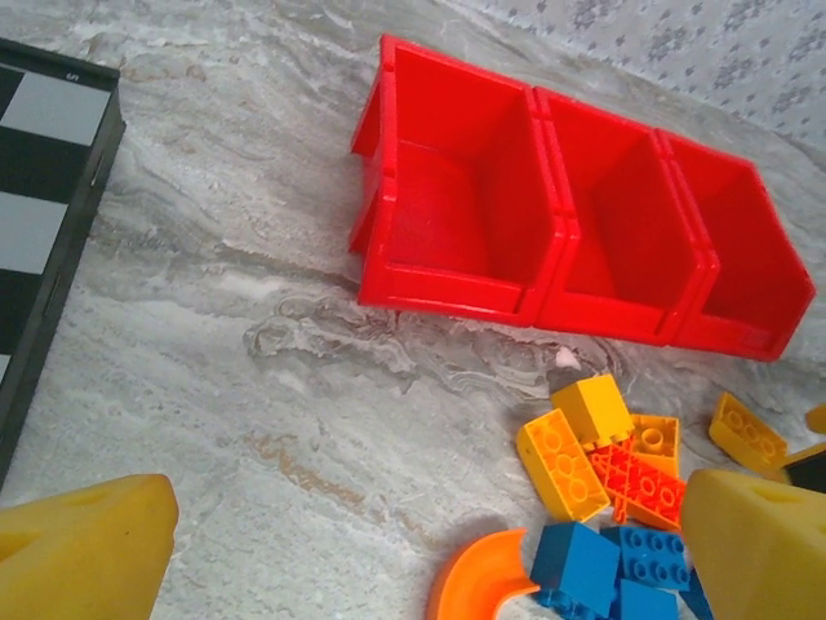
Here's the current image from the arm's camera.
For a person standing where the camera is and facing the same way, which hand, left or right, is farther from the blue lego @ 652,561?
Left.
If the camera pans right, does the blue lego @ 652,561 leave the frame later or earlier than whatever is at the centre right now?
Later.
